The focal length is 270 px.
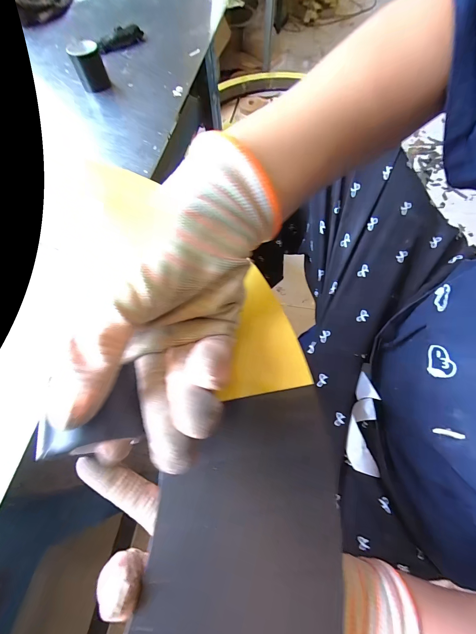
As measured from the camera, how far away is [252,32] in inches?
69.55

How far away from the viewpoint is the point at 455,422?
228 millimetres

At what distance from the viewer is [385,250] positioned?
344mm

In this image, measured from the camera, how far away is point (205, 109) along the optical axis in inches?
28.99

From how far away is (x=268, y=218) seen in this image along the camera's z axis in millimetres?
153

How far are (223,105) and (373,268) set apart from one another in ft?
5.492

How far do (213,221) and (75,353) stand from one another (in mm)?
88

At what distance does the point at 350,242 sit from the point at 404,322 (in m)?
0.120

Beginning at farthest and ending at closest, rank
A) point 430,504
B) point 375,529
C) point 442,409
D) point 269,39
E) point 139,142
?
point 269,39, point 139,142, point 375,529, point 430,504, point 442,409

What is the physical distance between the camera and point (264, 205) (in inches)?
5.79

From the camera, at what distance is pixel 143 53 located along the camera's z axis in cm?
42.2

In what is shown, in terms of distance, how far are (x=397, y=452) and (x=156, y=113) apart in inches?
19.59

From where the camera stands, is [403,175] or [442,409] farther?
[403,175]

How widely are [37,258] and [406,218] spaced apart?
1.818ft

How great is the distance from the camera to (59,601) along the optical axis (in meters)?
0.749

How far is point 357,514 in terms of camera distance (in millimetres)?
305

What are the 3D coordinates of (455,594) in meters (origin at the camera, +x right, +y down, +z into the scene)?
(0.145, 0.185, 0.180)

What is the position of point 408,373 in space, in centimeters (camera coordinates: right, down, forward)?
(18.3, 6.1, 29.2)

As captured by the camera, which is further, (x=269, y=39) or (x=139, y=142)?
(x=269, y=39)

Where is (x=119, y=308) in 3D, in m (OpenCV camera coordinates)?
(-0.052, -0.004, 0.119)

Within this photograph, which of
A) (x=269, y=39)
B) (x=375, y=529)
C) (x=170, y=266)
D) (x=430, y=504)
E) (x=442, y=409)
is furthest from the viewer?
(x=269, y=39)

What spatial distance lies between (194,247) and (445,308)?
235mm

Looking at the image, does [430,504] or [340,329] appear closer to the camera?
[430,504]
